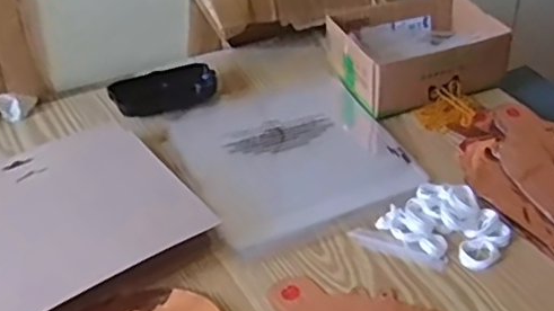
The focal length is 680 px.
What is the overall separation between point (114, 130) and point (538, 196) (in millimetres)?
415

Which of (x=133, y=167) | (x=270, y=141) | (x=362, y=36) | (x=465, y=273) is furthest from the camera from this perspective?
(x=362, y=36)

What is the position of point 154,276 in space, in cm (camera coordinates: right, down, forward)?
(-10.0, 10.2, 59.6)

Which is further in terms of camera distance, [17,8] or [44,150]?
[17,8]

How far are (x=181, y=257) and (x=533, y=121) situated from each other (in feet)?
1.314

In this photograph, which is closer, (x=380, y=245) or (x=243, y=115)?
(x=380, y=245)

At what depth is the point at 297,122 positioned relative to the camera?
73.9 cm

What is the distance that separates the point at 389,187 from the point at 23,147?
14.69 inches

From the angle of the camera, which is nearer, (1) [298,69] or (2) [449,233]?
(2) [449,233]

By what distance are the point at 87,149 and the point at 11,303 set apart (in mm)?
170

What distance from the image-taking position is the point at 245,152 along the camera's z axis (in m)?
0.711

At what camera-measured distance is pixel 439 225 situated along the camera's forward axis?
2.004 ft

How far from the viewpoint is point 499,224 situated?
1.998 feet

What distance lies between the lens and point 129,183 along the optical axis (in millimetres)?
636

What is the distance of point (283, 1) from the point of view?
84.0 cm

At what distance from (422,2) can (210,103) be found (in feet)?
1.018

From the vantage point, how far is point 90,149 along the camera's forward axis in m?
0.667

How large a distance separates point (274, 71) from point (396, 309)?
0.385m

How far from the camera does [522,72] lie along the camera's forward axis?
837mm

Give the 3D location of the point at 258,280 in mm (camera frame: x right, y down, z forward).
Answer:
(-14, 106, 587)

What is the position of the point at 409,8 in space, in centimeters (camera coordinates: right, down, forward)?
(17.4, -19.4, 88.3)

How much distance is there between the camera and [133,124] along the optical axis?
762mm

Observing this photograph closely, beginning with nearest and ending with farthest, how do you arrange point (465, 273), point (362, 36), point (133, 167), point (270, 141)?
point (465, 273) < point (133, 167) < point (270, 141) < point (362, 36)
